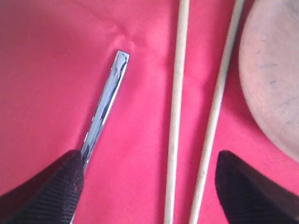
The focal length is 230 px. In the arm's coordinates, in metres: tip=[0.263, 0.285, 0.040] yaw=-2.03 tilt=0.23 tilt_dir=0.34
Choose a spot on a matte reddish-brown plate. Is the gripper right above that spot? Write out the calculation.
Matte reddish-brown plate: at (275, 74)
Going straight down, the gripper lands at: (161, 134)
Gap right in the picture ~ 0.073 m
Gap up in the picture ~ 0.047 m
Picture right, in the arm's axes = (cos(yaw), sin(yaw)) = (cos(-2.03), sin(-2.03)) = (-0.443, -0.896)
Picture up, in the arm's axes = (-sin(yaw), cos(yaw)) = (0.896, -0.443)
Move = gap right * picture right + gap up * picture up = 0.073 * (-0.443, -0.896) + 0.047 * (0.896, -0.443) = (0.010, -0.086) m
New position = tip + move = (0.263, 0.285) + (0.010, -0.086) = (0.273, 0.199) m
Distance to move = sqrt(0.010**2 + (-0.086)**2) = 0.087 m
Lined up (within 0.02 m)? 0.087 >= 0.02, so no
